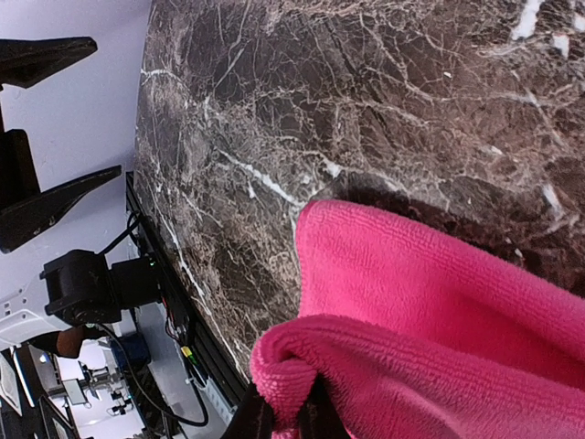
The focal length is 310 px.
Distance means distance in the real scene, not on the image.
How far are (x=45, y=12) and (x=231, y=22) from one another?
32.2cm

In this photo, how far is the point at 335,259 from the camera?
0.13 m

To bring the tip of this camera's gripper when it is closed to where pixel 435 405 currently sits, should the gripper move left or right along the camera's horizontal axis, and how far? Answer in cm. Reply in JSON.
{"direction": "right", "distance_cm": 3.9}

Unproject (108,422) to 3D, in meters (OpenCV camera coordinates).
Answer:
(-2.028, 2.339, 2.696)

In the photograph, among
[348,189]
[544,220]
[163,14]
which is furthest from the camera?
[163,14]

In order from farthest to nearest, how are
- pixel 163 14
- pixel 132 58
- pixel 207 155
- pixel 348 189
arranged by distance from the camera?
pixel 132 58, pixel 163 14, pixel 207 155, pixel 348 189

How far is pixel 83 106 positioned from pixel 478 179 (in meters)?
0.49

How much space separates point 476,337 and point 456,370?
3.4cm

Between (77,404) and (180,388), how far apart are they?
3.10m

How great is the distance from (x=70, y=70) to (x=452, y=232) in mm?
482

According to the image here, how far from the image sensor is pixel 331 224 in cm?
13.0

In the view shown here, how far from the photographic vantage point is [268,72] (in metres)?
0.17

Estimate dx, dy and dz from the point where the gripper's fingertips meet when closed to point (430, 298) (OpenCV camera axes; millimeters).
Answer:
(52, -24, 8)

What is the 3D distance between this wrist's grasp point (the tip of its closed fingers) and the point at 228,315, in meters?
0.18

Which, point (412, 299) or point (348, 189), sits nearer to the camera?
point (412, 299)

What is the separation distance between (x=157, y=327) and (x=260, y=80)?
46.2cm

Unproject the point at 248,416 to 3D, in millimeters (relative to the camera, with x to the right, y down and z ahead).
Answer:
(-9, 47, 65)

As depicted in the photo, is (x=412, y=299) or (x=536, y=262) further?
(x=412, y=299)

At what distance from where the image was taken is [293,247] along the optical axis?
17.5 cm

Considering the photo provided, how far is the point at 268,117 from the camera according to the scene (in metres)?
0.17

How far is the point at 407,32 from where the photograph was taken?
99 millimetres

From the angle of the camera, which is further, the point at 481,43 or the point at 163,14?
the point at 163,14

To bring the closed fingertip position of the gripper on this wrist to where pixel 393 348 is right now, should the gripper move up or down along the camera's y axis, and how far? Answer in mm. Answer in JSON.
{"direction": "up", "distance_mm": 21}

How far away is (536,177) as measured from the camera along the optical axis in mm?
76

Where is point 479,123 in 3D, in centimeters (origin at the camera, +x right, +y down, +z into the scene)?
(6.6, -3.3, 8.8)

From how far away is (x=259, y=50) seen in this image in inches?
6.65

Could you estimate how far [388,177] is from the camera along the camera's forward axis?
121 mm
